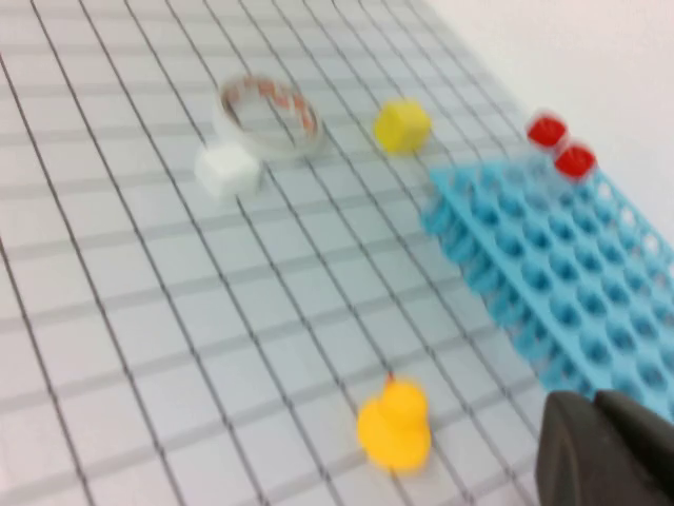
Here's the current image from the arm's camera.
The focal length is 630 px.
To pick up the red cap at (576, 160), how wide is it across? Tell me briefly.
Around 29 mm across.
